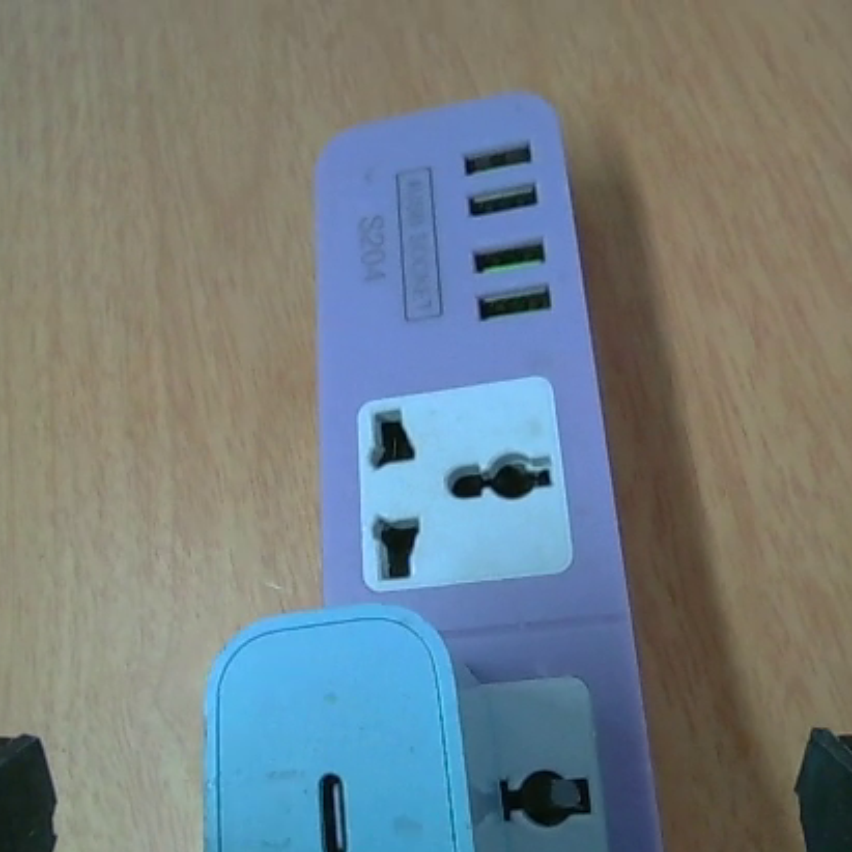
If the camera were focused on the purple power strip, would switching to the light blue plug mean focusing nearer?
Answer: yes
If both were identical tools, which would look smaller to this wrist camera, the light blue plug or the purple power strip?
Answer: the purple power strip
